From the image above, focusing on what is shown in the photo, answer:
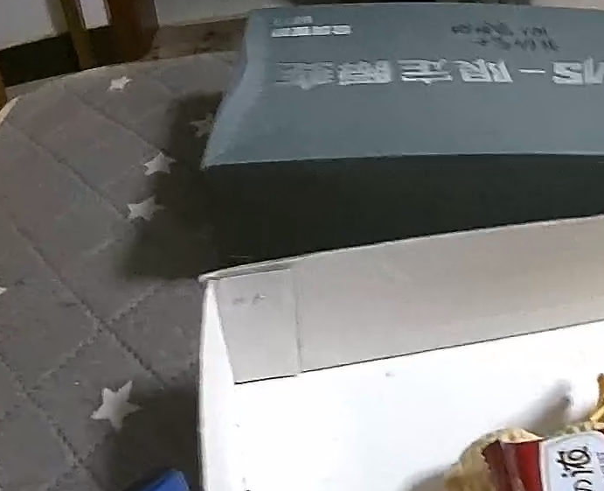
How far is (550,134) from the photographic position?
11.44 inches

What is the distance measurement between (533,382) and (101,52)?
2049 mm

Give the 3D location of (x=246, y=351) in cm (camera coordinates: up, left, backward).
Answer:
(-4.4, 2.4, -27.1)

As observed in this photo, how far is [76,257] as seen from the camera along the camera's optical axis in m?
0.364

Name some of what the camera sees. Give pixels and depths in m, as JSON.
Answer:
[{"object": "box", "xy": [476, 288], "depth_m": 0.264}]

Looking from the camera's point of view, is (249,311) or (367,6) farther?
(367,6)

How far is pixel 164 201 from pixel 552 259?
0.235 meters

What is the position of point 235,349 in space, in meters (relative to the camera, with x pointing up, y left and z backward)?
(-0.043, 0.029, -0.268)

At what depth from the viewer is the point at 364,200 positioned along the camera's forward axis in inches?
11.69

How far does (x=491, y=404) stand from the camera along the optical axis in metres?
0.262

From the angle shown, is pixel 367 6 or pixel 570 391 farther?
pixel 367 6

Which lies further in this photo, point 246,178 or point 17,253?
point 17,253

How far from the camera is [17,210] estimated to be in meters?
0.406

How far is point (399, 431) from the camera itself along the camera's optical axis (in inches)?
10.16

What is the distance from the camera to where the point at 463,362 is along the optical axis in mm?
279

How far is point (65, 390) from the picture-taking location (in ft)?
0.969

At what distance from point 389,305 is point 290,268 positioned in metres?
0.049

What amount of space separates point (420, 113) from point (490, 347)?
120mm
